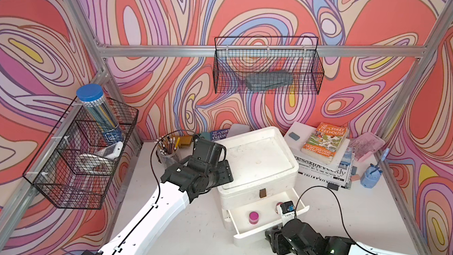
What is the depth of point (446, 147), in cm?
83.8
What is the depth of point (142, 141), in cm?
124.1
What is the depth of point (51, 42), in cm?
71.8
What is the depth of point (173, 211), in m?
0.500
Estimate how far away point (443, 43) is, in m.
0.863
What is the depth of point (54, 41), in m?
0.728
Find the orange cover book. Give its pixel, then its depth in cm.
(324, 141), 105.0 cm
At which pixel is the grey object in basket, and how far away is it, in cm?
(273, 78), 101.9 cm
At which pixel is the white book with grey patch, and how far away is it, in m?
(296, 136), 1.117 m
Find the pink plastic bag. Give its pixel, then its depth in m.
(362, 145), 1.193 m
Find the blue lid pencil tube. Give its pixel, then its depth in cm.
(92, 96), 70.0 cm
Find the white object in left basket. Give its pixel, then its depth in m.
(101, 161), 0.721 m
